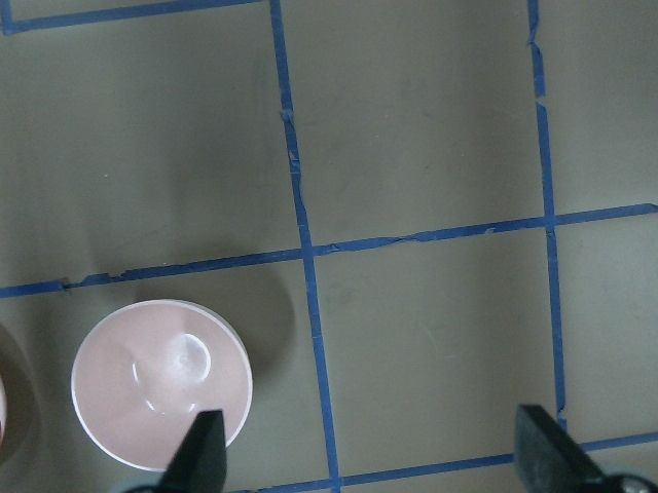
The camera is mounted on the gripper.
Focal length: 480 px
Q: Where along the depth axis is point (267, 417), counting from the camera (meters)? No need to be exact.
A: 0.47 meters
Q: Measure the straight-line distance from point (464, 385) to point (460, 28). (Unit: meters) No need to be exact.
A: 0.34 meters
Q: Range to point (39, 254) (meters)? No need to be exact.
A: 0.45 meters
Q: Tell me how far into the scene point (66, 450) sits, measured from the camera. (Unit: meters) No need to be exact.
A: 0.47 meters
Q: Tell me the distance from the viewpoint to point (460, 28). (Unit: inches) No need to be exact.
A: 17 inches
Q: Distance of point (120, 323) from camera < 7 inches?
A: no
